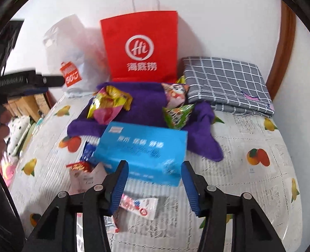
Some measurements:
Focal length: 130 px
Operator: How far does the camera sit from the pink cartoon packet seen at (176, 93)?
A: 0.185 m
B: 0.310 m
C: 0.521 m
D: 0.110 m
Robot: B
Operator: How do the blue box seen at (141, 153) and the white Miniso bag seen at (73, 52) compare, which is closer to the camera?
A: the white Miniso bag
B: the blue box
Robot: B
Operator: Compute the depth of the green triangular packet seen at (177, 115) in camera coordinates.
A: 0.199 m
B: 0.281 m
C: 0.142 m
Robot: B
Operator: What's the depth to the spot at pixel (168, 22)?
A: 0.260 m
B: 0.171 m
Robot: A
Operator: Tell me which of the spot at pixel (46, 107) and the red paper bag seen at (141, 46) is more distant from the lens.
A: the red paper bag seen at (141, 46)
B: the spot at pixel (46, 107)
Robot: B
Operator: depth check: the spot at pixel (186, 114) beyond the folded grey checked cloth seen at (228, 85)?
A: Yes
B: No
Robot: B
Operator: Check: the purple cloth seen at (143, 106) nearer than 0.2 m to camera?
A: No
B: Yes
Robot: A
